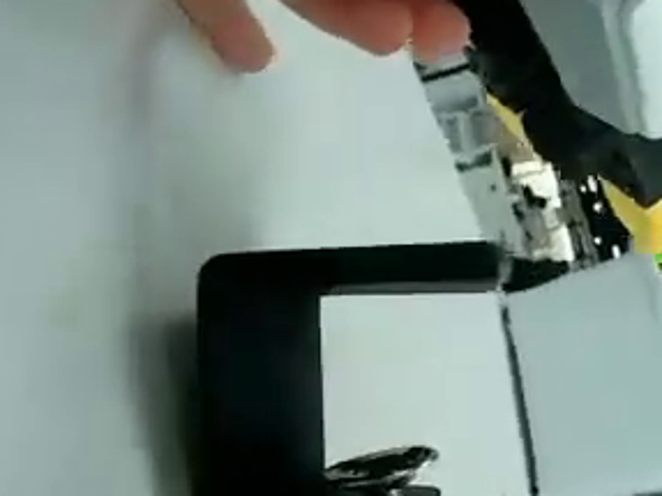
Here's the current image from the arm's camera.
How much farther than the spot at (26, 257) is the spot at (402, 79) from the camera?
37.6 cm
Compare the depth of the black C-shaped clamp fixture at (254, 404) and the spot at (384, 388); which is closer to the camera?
the black C-shaped clamp fixture at (254, 404)
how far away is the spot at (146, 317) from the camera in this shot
8.9 cm
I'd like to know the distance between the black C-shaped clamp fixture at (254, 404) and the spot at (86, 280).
3.8 cm
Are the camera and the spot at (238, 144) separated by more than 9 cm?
yep
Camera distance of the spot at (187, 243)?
10.8 cm
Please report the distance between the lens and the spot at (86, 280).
7.8 cm
